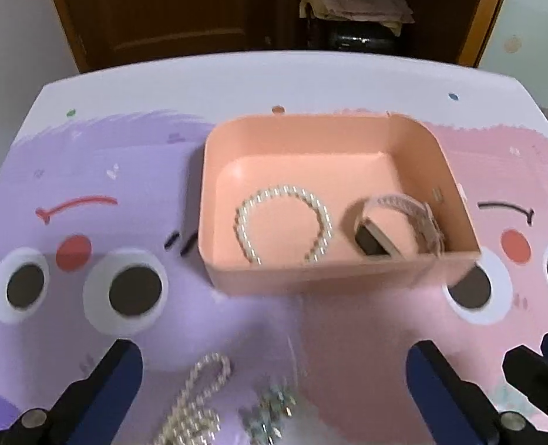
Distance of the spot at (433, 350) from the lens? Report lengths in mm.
98 millimetres.
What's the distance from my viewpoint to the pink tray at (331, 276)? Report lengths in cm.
21.1 centimetres.
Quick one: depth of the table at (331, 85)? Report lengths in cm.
36.3 centimetres.
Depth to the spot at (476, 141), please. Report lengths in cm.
32.8 centimetres.
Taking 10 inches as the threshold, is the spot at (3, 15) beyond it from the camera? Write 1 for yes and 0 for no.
1
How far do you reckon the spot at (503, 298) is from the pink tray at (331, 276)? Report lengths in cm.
14.7 centimetres.
